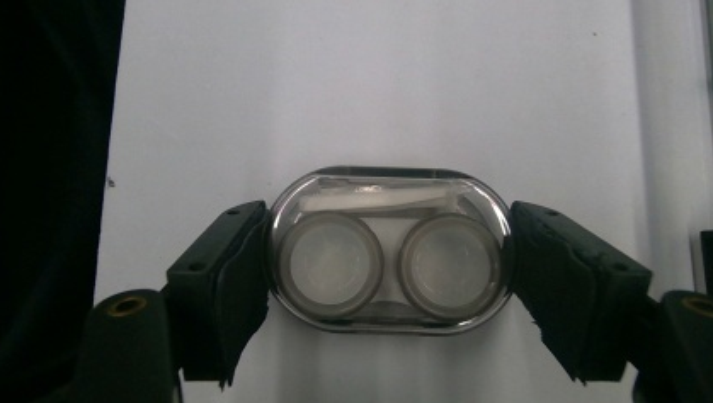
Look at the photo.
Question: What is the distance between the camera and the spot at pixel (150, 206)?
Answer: 4.4 inches

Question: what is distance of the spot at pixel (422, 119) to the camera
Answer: 4.5 inches

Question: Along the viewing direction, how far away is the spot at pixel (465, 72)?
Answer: 4.5 inches

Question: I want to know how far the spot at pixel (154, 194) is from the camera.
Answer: 4.4 inches

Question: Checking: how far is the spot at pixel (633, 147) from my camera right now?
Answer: 4.4 inches

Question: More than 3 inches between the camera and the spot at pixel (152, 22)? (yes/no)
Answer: yes

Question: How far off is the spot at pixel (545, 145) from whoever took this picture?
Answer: 4.4 inches

